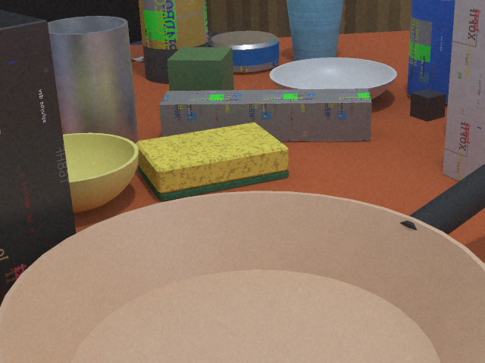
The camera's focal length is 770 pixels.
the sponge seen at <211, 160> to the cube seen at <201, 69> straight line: 197 millimetres
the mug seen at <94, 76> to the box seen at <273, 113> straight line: 157 millimetres
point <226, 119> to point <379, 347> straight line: 332 millimetres
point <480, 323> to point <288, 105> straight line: 346 millimetres
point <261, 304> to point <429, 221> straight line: 106 millimetres
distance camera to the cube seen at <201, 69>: 756 millimetres
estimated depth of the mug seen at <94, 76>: 640 millimetres
